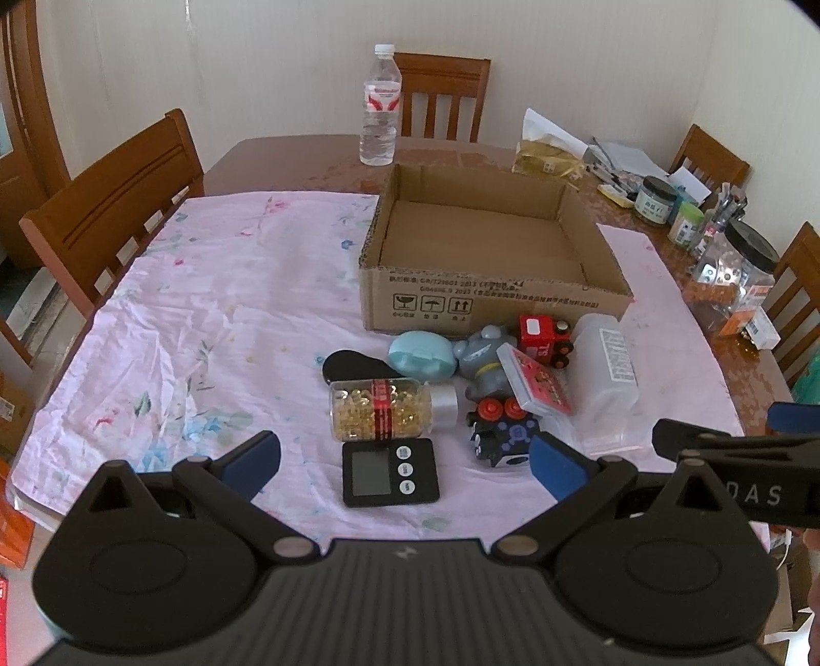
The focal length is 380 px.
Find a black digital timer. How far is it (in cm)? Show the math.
Position in the image: (388, 473)
Edges: (343, 475), (435, 470)
Size in the image = sqrt((435 - 343)**2 + (475 - 470)**2) = 92 px
Physical size ~ 6.8 cm
Depth = focal length * physical size / size in the image = 380 * 6.8 / 92 = 28.1 cm
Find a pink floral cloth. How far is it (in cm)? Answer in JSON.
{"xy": [209, 345], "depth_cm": 33.3}
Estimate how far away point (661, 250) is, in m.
0.523
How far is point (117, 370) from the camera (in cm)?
30.5
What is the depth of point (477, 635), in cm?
3.9
